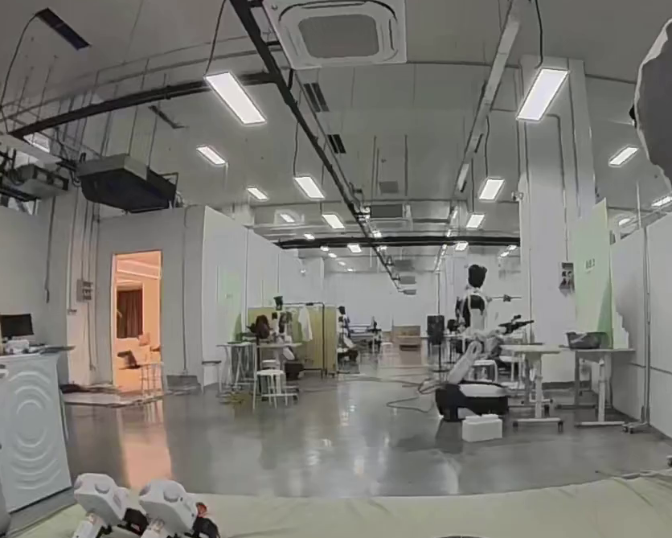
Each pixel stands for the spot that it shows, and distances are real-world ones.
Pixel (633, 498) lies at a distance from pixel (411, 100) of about 7.58 metres.
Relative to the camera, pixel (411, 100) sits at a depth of 7.58 metres.
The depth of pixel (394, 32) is 3.40 metres.
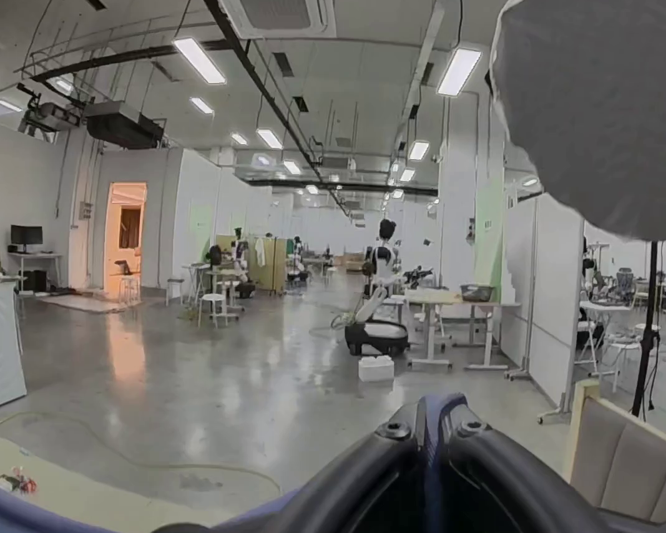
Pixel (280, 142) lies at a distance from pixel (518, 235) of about 5.46 metres.
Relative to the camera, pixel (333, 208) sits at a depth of 7.13 metres.
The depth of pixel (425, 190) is 6.54 metres.
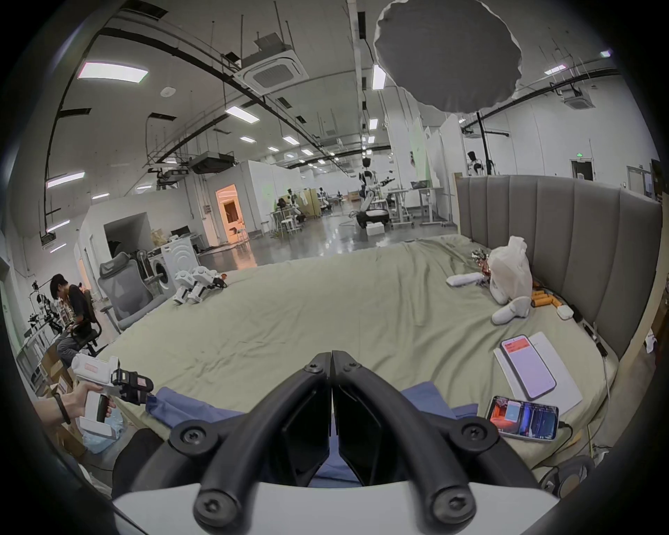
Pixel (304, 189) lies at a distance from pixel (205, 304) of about 6.79 metres.
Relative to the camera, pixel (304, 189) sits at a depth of 6.89 metres.
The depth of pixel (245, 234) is 7.11 metres.
